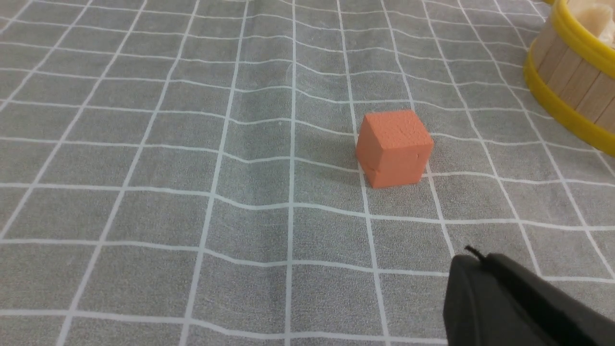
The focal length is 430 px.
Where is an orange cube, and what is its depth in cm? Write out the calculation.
Position in the image: (395, 148)
Edges: (355, 152), (433, 145)
Apparent size = √((433 − 355)² + (152 − 145)²) = 78 px
Physical size ≈ 5.3 cm
Depth = focal length × physical size ÷ apparent size = 430 × 5.3 ÷ 78 = 29.2 cm
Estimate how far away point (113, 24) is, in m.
0.388
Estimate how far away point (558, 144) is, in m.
0.340
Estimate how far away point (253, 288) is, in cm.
22.4
